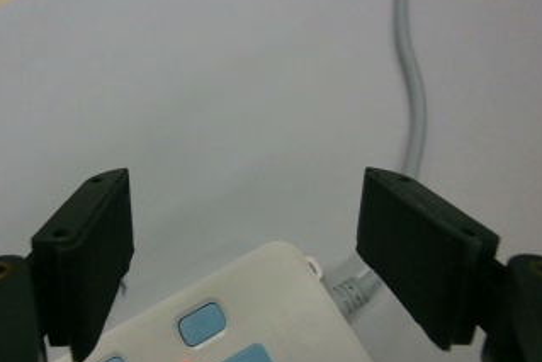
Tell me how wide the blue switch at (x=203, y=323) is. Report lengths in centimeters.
1.2 cm
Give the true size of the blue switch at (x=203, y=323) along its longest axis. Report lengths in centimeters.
1.8 cm
